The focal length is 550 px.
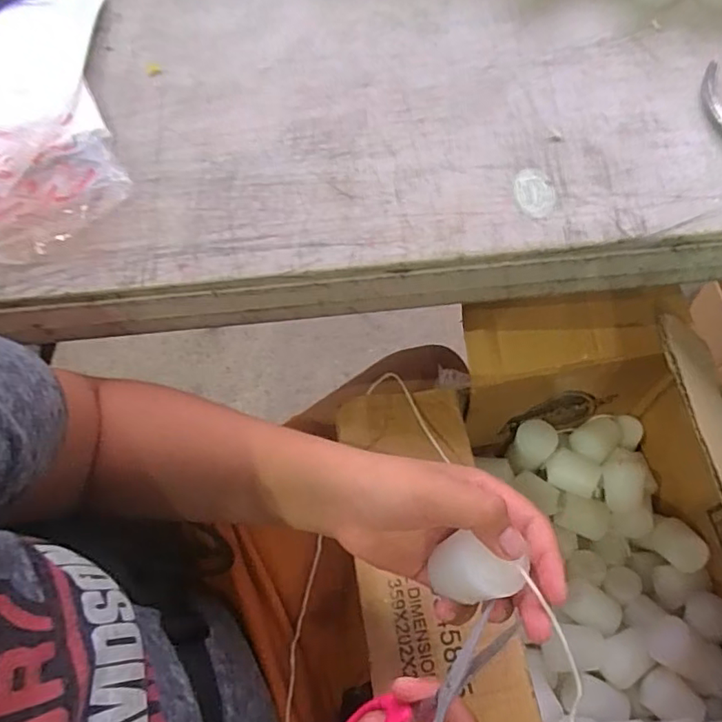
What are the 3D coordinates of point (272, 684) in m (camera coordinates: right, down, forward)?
(-0.058, 0.225, 0.378)

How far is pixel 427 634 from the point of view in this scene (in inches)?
13.23

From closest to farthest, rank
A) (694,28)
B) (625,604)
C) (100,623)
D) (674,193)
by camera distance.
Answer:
(100,623) < (674,193) < (694,28) < (625,604)

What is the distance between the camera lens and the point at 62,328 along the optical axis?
39.9 cm

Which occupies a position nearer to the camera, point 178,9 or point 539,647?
point 539,647

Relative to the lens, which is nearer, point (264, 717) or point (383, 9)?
point (264, 717)

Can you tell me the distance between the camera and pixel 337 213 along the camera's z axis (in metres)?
0.372

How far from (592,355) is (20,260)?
0.405 metres

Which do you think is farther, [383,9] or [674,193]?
[383,9]

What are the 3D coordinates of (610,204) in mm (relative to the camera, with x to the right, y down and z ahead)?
(163, -100, 342)

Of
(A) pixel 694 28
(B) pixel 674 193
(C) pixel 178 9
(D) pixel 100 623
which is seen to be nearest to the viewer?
(D) pixel 100 623

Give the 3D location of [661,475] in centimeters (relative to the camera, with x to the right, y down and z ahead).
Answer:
(30.9, 11.7, 51.5)

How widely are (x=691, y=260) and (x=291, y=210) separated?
263mm

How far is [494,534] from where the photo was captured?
23.8 centimetres

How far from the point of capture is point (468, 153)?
381mm

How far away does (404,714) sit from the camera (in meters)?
0.234

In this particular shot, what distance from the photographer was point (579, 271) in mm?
348

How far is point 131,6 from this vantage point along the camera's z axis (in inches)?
20.55

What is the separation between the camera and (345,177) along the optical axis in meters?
0.384

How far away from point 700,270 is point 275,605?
0.384m

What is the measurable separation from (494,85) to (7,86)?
362mm

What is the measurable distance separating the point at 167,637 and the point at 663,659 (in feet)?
1.250

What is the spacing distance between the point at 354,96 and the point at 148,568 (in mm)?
356
